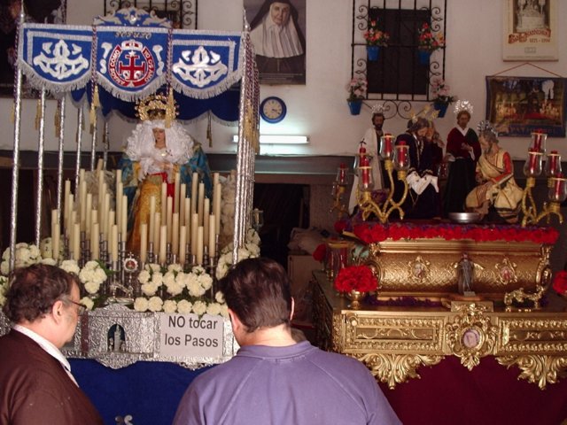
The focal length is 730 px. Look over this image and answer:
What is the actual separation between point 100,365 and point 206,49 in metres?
2.27

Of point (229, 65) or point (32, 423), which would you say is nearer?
point (32, 423)

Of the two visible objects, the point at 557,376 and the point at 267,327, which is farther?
the point at 557,376

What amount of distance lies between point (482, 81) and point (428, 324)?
15.0ft

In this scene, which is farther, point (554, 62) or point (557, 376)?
point (554, 62)

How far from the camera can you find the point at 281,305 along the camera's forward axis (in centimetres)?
215

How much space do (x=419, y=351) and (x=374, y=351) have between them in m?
0.32

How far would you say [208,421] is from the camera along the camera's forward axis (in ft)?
6.68

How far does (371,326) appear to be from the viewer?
516cm

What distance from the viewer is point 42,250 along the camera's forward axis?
18.3 ft

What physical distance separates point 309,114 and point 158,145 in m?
2.90

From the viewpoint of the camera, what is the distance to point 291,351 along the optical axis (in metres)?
2.12

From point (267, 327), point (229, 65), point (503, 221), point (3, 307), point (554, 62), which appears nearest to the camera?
point (267, 327)

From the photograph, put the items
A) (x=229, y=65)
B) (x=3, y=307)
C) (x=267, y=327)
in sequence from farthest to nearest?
(x=229, y=65), (x=3, y=307), (x=267, y=327)

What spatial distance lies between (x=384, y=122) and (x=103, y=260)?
15.0 feet

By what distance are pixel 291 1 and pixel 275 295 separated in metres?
7.24

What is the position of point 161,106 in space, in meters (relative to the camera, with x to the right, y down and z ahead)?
(-1.08, -0.94, 6.50)

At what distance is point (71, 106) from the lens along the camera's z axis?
8758mm

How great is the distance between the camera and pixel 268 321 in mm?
2131

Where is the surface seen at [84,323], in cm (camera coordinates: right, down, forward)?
(-135, 76, 498)

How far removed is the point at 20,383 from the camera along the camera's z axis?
7.78 feet

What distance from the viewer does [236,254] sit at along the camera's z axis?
4977 mm

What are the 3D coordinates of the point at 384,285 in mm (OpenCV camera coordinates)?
(751, 546, 5469)
